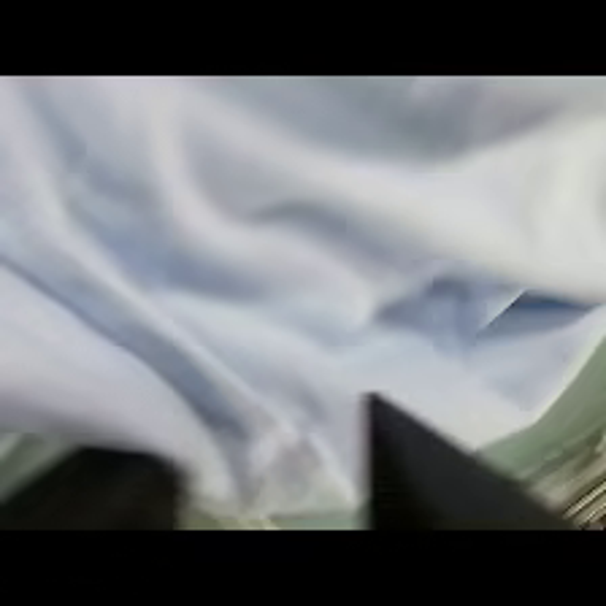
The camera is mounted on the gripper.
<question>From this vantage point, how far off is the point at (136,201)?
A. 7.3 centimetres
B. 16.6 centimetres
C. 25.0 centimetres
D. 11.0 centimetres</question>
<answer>B</answer>
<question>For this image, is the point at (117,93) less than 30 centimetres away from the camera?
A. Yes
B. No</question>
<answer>A</answer>
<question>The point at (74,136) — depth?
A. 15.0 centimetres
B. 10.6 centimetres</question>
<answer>A</answer>
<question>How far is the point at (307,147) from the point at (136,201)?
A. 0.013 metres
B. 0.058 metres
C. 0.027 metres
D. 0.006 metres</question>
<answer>B</answer>
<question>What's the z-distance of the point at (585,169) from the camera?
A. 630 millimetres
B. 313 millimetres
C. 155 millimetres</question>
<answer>B</answer>
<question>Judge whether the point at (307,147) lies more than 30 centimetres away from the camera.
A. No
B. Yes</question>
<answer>A</answer>
